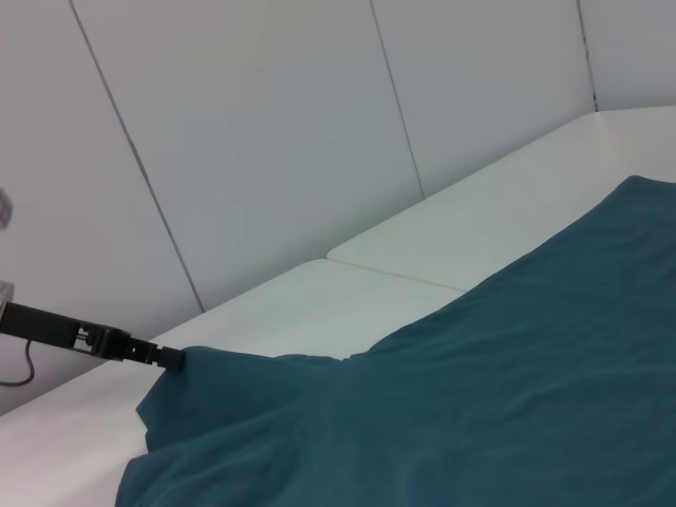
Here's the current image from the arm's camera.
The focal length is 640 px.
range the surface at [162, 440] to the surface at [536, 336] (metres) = 0.312
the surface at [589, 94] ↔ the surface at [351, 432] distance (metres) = 0.933
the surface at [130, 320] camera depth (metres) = 0.804
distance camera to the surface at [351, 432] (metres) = 0.448
